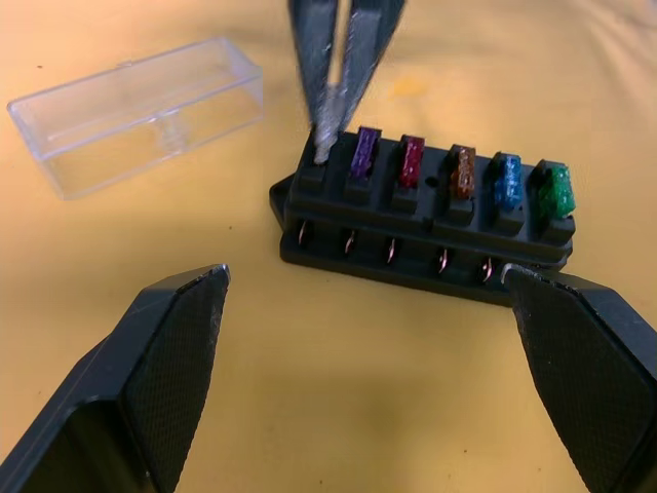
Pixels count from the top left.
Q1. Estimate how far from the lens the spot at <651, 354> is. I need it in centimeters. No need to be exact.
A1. The spot at <651, 354> is at a depth of 6 centimeters.

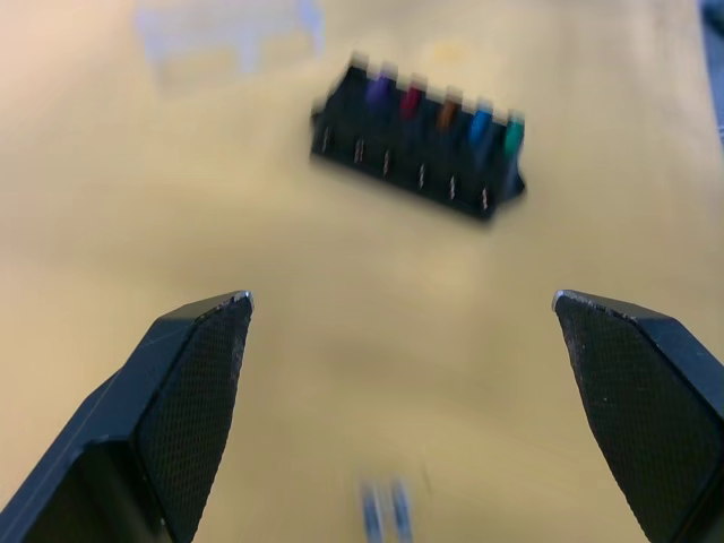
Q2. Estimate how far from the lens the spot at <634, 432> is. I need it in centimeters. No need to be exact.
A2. The spot at <634, 432> is at a depth of 7 centimeters.

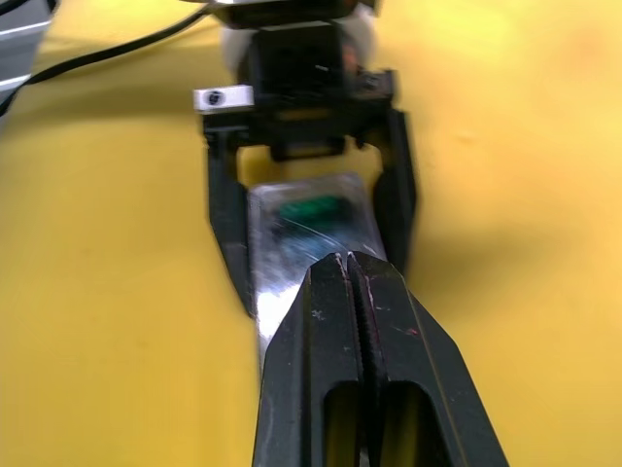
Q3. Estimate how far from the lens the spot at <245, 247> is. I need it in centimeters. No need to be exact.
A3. The spot at <245, 247> is at a depth of 14 centimeters.

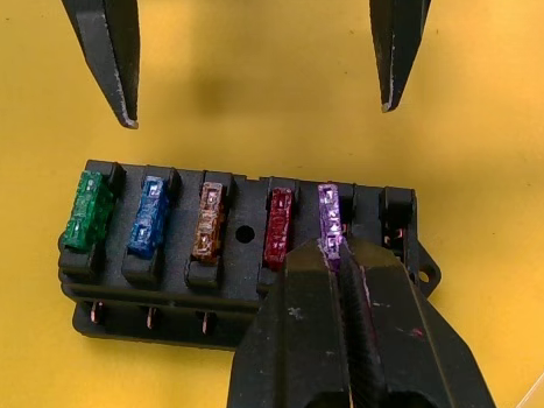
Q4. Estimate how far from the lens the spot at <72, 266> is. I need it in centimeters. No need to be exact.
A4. The spot at <72, 266> is at a depth of 11 centimeters.

